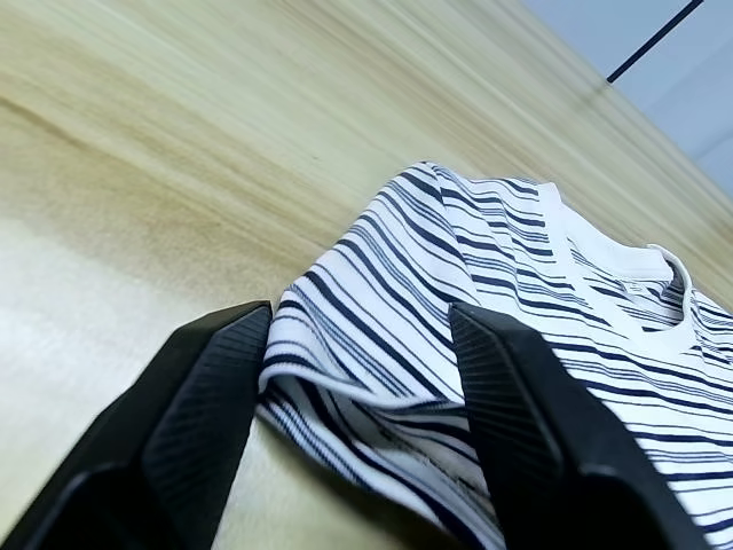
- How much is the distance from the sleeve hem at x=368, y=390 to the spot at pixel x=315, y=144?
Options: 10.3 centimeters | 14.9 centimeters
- 10.3 centimeters
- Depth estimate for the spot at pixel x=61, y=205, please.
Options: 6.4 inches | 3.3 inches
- 3.3 inches
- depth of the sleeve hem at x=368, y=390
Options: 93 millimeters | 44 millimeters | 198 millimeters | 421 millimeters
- 93 millimeters
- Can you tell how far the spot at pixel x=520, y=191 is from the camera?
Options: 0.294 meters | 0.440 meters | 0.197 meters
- 0.197 meters
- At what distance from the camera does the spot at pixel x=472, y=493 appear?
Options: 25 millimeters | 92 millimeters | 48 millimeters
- 92 millimeters
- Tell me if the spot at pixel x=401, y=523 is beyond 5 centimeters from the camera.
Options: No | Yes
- Yes
